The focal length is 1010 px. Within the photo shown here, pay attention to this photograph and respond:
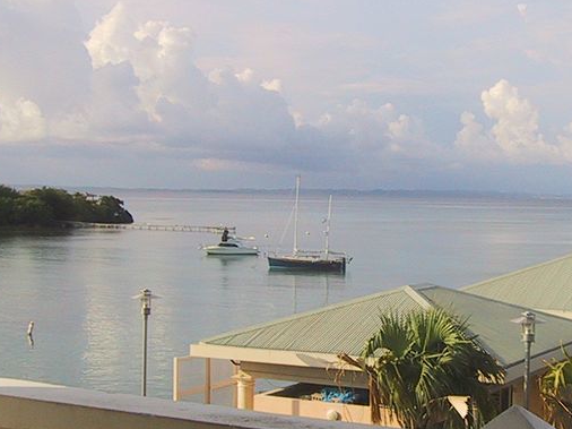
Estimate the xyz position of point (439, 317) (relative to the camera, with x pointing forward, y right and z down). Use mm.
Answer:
(16486, 2536, 1703)

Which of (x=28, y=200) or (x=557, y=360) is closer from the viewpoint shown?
(x=557, y=360)

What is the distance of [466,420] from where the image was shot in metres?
15.3

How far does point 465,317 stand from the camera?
816 inches

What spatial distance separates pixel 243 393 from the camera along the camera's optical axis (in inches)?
818

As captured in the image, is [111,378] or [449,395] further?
[111,378]

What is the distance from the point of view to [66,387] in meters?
2.86

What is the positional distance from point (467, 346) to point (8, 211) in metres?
28.1

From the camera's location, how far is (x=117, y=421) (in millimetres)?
2548

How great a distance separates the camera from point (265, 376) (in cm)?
2057

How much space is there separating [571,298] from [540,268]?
2816 mm

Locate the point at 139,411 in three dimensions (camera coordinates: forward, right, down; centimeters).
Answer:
(251, -36, 49)

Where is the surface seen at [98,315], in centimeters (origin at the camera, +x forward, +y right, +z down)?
(7138, -1308, 709)

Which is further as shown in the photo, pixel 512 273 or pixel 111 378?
pixel 111 378

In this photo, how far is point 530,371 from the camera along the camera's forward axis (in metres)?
18.1

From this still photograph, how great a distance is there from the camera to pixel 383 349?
15772mm

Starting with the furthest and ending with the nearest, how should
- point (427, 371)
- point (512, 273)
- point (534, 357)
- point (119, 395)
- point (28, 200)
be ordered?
point (28, 200), point (512, 273), point (534, 357), point (427, 371), point (119, 395)

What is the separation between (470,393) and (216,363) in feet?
125

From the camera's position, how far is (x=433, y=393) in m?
15.3

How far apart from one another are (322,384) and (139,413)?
59.8 feet

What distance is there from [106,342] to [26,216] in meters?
20.1

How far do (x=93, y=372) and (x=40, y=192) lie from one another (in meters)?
10.2

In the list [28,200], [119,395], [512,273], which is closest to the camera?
[119,395]
